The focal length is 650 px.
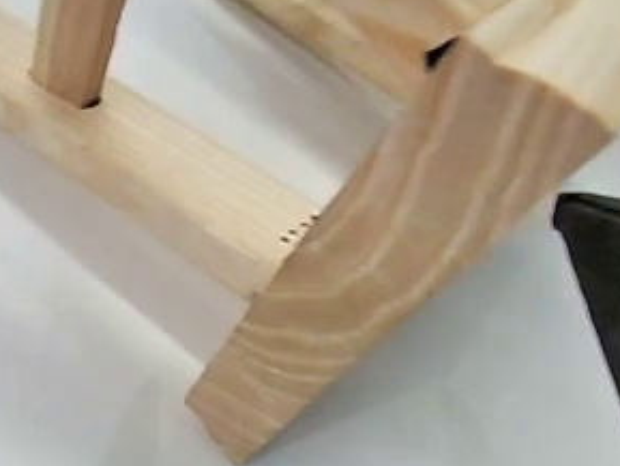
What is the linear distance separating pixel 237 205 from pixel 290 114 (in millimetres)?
94

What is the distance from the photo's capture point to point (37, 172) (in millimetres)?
234

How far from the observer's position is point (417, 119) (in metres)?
0.110

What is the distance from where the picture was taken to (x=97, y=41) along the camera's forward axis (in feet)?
0.720

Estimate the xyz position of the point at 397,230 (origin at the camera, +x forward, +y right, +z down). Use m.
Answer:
(0.123, 0.016, -0.001)

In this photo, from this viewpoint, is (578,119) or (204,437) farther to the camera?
(204,437)

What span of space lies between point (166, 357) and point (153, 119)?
9.6cm

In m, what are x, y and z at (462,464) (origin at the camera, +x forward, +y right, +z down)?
(0.216, 0.046, 0.072)

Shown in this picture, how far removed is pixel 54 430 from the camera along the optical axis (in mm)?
175

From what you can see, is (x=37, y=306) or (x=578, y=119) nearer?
(x=578, y=119)

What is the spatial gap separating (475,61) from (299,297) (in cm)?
6.7

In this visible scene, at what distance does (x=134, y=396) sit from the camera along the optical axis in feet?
0.623

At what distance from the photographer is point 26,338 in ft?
0.622

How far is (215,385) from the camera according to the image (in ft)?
0.582

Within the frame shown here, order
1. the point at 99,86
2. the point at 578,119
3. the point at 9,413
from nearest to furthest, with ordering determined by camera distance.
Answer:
the point at 578,119
the point at 9,413
the point at 99,86

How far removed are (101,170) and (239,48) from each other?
0.138 m

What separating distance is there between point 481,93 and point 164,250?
15.3 cm

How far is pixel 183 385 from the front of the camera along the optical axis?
0.198 m

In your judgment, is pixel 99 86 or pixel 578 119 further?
pixel 99 86

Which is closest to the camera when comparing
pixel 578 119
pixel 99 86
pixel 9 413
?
pixel 578 119

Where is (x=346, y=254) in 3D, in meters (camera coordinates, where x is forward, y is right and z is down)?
(0.133, 0.007, 0.004)

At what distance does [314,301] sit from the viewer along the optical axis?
5.65 inches

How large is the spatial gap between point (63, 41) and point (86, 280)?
85 millimetres
